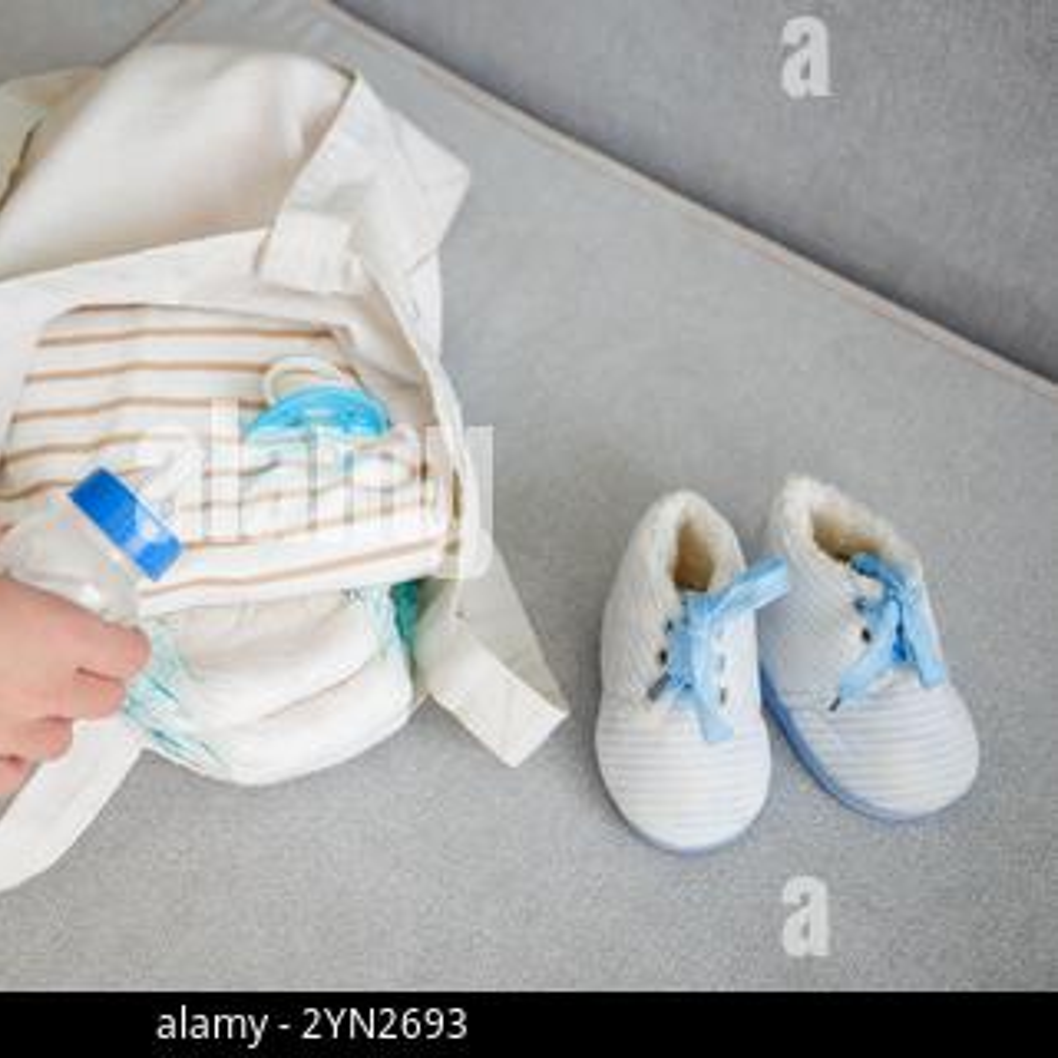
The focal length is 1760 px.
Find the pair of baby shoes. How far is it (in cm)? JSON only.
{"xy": [785, 662], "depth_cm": 68.7}
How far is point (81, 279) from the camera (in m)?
0.657
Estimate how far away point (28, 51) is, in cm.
86.4
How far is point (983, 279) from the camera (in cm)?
73.2
